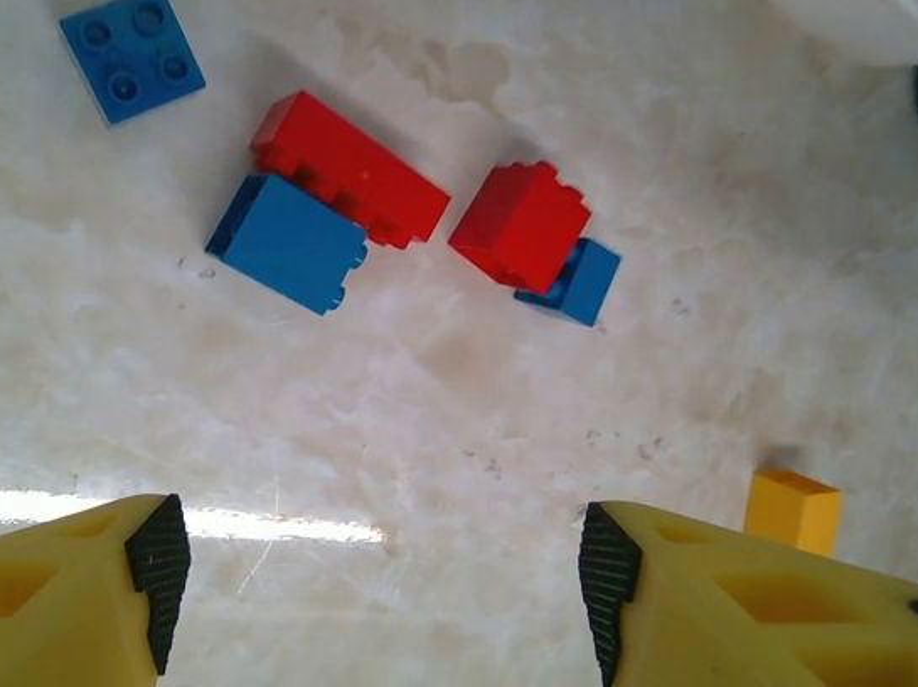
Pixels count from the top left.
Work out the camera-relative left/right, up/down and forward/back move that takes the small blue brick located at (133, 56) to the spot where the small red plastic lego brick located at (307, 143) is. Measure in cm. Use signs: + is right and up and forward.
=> 5.0, -2.3, 1.4
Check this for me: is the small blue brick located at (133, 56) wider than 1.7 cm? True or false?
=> True.
